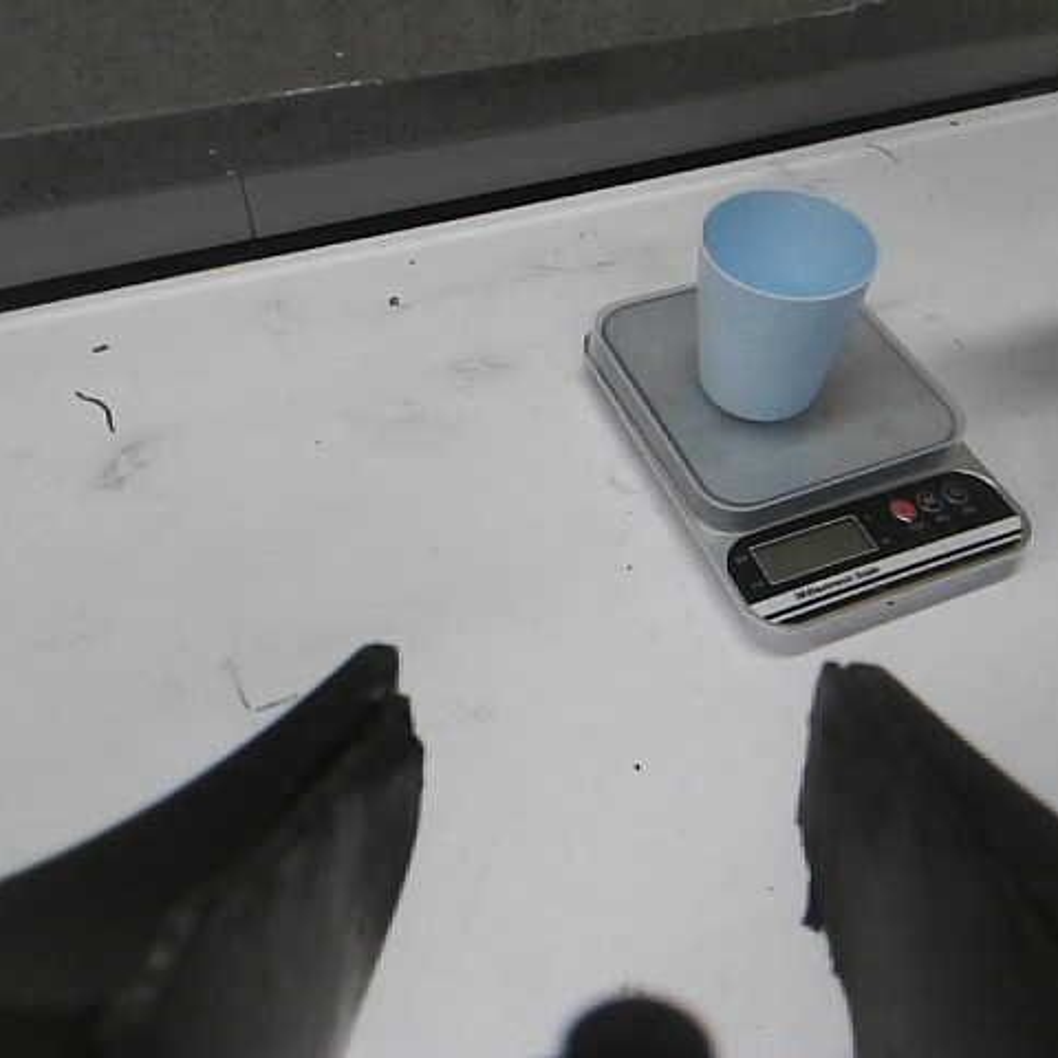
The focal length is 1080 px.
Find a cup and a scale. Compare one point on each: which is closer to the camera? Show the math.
Cup: at (781, 305), depth ≈ 42.7 cm
Scale: at (810, 450), depth ≈ 48.7 cm
Depths: 42.7 < 48.7
Answer: cup
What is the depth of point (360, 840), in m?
0.101
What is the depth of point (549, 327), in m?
0.589
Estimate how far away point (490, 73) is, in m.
0.583
